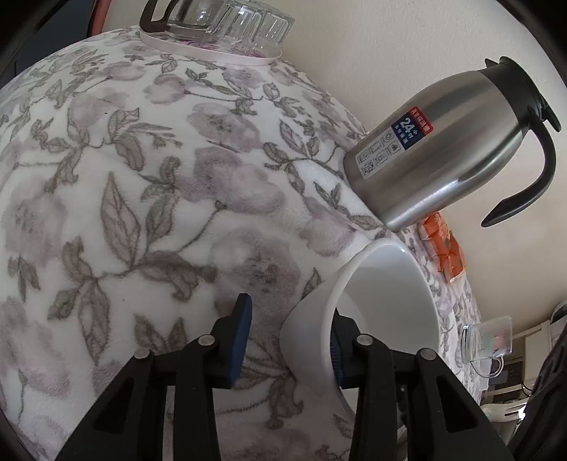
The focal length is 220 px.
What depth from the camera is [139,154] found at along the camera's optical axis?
11.9cm

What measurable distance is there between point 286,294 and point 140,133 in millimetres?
163

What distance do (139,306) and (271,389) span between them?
0.302 ft

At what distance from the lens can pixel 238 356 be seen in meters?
0.075

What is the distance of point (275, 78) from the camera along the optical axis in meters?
0.261

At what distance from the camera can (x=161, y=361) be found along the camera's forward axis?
66 mm

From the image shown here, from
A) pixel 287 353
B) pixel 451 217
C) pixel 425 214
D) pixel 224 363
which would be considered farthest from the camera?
pixel 451 217

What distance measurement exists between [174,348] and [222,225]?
0.265ft

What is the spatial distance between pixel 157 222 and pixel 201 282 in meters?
0.045

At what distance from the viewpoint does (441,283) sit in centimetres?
27.6

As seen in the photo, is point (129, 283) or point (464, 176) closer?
point (129, 283)

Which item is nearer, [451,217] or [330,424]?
[330,424]

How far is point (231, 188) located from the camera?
0.144 m

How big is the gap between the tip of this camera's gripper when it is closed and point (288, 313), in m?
0.015

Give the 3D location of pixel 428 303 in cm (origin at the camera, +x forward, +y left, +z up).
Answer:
(13.0, -10.7, -4.4)

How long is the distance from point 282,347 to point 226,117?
0.653ft

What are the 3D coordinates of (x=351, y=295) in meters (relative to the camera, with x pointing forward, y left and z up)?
(0.166, -0.055, -0.042)

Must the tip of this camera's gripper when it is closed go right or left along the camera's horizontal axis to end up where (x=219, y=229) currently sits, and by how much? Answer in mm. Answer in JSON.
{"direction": "left", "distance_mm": 40}

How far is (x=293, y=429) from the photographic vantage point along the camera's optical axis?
0.106m

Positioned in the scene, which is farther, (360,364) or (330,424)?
(330,424)

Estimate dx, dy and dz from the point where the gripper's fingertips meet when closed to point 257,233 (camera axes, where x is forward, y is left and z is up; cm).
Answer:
(1.6, 1.7, 4.2)

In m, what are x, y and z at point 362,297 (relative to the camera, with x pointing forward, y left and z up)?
(0.162, -0.063, -0.042)

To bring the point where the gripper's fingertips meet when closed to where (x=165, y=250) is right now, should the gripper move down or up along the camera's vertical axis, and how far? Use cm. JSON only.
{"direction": "up", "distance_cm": 3.1}

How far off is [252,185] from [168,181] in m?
0.060

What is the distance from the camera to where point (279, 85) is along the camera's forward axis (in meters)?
0.255

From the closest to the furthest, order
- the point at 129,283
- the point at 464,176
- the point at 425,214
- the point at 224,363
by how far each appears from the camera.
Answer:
the point at 224,363 → the point at 129,283 → the point at 464,176 → the point at 425,214

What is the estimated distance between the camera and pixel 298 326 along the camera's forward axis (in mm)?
104
